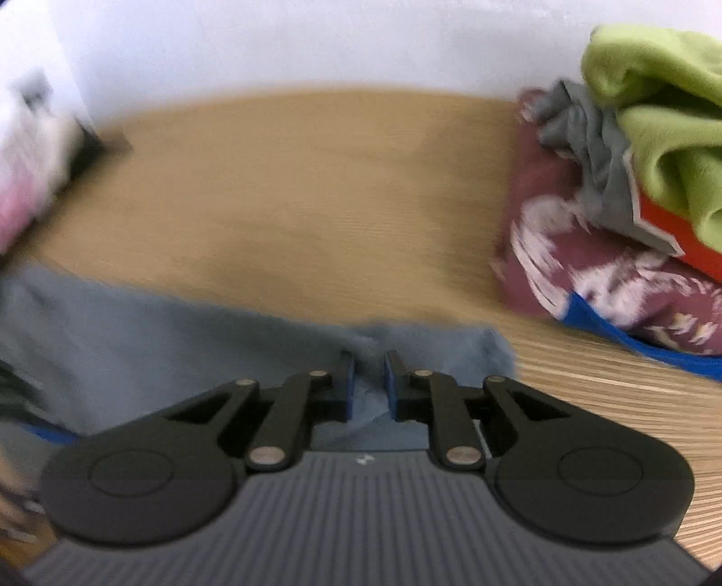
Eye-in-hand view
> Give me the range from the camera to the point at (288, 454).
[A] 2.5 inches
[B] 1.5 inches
A
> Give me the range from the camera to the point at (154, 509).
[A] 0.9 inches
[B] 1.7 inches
B
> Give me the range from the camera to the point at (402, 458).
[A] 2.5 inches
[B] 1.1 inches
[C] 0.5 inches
A
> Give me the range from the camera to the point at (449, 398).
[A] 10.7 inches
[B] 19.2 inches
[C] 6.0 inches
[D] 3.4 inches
D
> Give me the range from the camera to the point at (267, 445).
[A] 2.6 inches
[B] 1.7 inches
A
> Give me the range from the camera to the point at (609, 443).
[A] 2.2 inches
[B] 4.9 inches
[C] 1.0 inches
A
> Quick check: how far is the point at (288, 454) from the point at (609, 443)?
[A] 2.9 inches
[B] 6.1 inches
A
